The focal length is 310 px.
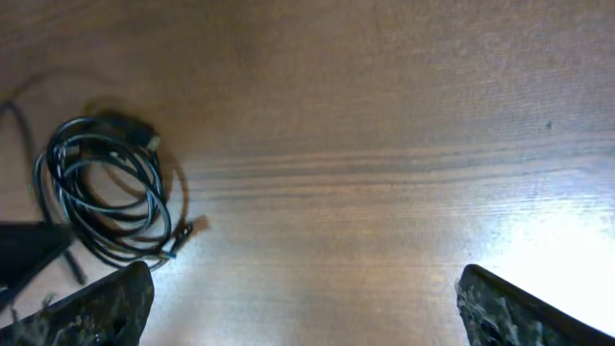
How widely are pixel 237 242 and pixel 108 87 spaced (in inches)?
7.19

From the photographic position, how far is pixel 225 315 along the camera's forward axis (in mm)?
326

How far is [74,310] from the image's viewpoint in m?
0.065

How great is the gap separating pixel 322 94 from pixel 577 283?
0.764 ft

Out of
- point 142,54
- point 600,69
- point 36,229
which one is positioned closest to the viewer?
point 600,69

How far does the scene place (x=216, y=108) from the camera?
257mm

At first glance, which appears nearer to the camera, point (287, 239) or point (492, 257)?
point (492, 257)

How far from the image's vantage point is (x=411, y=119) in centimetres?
22.2

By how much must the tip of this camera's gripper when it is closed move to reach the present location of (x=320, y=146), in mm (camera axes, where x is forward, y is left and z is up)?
(150, -12, 55)

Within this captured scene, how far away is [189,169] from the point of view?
282mm

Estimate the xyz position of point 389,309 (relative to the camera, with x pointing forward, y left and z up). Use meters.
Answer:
(0.274, -0.075, -0.122)

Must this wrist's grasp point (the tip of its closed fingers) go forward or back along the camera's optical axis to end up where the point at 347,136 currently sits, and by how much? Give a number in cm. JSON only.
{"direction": "forward", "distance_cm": 14.2}

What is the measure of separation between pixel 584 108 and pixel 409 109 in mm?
105

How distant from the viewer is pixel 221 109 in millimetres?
256

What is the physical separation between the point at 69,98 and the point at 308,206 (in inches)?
9.77

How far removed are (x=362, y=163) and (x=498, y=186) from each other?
0.097m

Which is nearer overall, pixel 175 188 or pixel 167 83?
pixel 167 83

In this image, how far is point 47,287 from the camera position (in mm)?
389

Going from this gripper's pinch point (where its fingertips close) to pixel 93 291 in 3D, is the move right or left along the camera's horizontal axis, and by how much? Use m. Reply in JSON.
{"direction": "left", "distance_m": 0.049}

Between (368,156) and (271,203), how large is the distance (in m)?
0.093

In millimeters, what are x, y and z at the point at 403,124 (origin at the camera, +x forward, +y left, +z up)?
(224, -71, 34)

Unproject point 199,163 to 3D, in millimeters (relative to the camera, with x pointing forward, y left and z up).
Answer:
(277, 94, 7)

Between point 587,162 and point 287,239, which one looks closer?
point 587,162

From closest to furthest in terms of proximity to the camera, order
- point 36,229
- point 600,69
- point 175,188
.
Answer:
point 600,69
point 36,229
point 175,188

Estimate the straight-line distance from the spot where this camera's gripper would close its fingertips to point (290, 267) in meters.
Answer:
0.199

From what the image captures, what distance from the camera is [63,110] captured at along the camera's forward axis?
0.979ft

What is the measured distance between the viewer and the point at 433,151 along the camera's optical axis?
224mm
